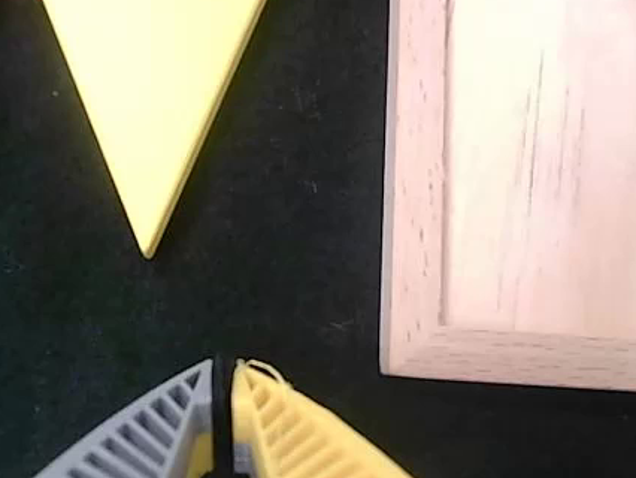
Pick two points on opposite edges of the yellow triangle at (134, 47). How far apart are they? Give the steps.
True span ≈ 4.2 cm
Opposite edges: (45, 8), (226, 89)
Apparent span = √((226 − 45)² + (89 − 8)²) = 198 px
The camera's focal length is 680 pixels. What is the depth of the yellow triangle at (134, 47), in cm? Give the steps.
Depth = focal length × true span ÷ apparent span = 680 × 4.2 ÷ 198 = 14.4 cm
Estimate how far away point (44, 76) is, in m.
0.144
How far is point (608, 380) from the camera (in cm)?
13.8
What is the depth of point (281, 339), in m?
0.139
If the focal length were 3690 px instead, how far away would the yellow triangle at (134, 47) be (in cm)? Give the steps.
Depth = focal length × true span ÷ apparent span = 3690 × 4.2 ÷ 198 = 78.3 cm
